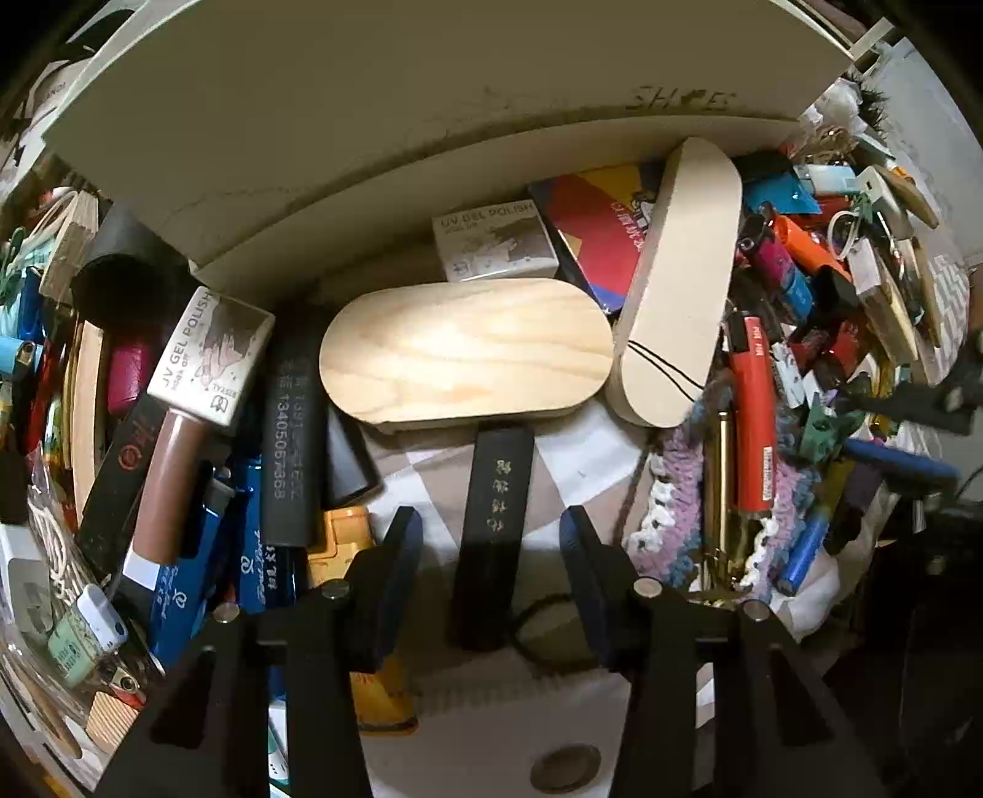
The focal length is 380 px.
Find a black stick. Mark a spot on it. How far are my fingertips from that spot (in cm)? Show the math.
Where the fingertips would meet: pixel (487, 518), depth ≈ 13.1 cm
Black stick: pixel (492, 522), depth ≈ 11.1 cm
Forward = object depth − fingertip depth = 11.1 − 13.1 = -2.0 cm
Right of the fingertips ≈ 0.2 cm
Down from the fingertips ≈ -0.4 cm
Total distance = √(forward² + right² + down²) = √((-2.0)² + 0.2² + (-0.4)²) = 2.0 cm
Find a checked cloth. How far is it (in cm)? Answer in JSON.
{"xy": [578, 455], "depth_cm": 12.2}
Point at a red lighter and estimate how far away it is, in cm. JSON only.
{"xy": [753, 418], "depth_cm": 9.9}
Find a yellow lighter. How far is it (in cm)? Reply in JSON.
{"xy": [344, 541], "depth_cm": 10.2}
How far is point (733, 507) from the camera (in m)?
0.11
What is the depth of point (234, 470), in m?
0.10
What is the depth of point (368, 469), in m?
0.12
